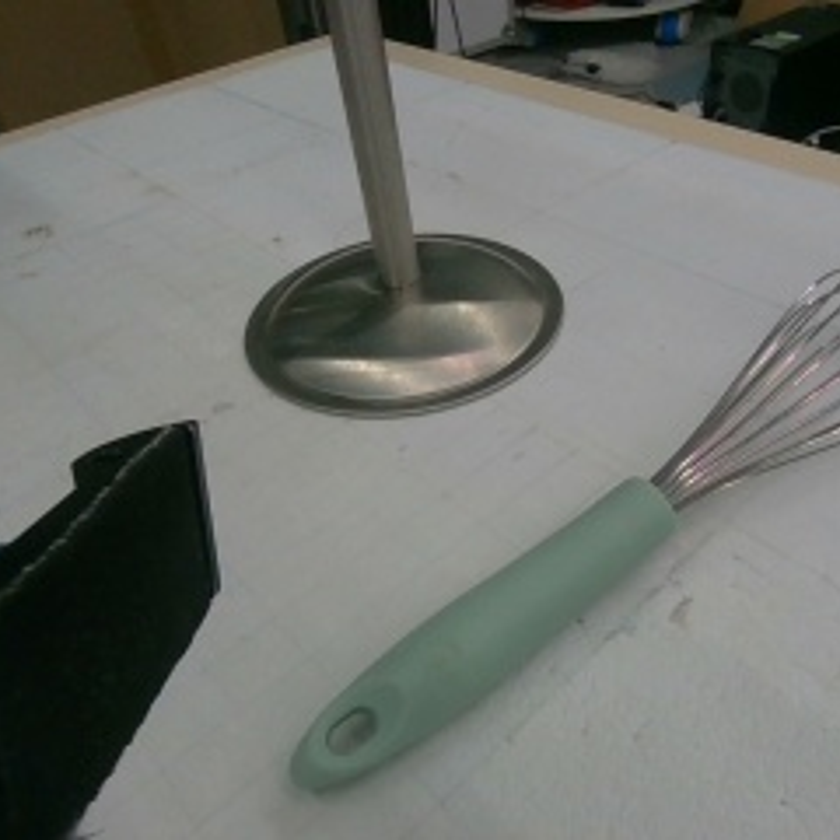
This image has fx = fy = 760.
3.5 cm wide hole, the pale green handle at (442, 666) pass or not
Yes.
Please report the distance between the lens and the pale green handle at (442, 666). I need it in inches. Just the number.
7.7
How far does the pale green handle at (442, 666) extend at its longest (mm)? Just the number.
127
